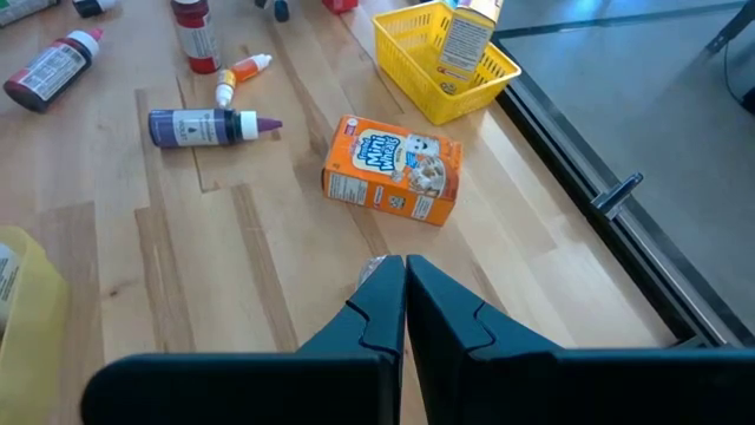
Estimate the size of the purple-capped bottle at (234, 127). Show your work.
True size ≈ 11.8 cm
Endpoints: (150, 129), (281, 126)
Apparent size = √((281 − 150)² + (129 − 126)²) = 131 px
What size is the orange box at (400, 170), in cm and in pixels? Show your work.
True size ≈ 11.9 cm
Endpoints: (330, 153), (458, 185)
Apparent size = √((458 − 330)² + (185 − 153)²) = 132 px
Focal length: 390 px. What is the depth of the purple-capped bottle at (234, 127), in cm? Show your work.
Distance = focal length × true size / apparent size = 390 × 11.8 / 131 = 35.1 cm
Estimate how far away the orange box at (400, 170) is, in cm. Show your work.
Distance = focal length × true size / apparent size = 390 × 11.9 / 132 = 35.2 cm
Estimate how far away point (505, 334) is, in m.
0.062
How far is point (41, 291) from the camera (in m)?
0.259
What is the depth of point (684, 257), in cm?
149.2
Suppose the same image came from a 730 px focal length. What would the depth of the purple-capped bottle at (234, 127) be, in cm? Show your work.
Distance = focal length × true size / apparent size = 730 × 11.8 / 131 = 65.8 cm
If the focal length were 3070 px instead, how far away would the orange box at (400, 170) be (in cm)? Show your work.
Distance = focal length × true size / apparent size = 3070 × 11.9 / 132 = 276.8 cm
